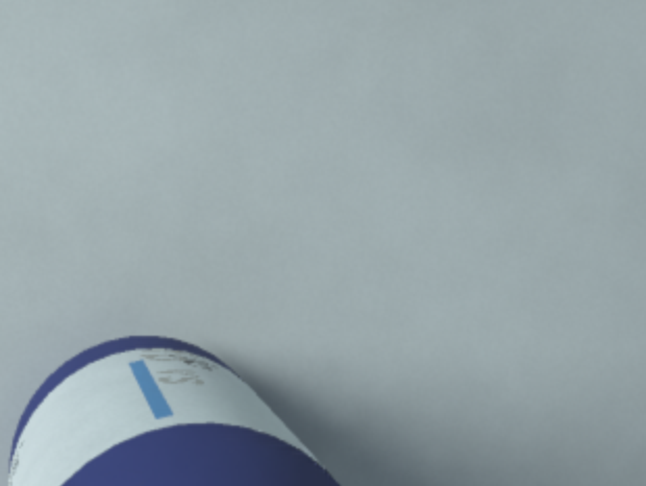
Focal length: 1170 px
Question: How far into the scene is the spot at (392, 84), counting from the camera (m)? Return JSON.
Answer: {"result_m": 0.237}

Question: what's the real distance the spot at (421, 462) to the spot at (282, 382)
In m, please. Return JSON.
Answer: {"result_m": 0.035}

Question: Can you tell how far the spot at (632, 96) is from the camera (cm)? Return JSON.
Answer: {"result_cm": 25.0}

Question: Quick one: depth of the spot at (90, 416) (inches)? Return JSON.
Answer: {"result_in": 7.0}

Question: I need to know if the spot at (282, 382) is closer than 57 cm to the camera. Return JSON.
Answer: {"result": true}

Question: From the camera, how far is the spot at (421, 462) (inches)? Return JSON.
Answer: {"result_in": 9.7}

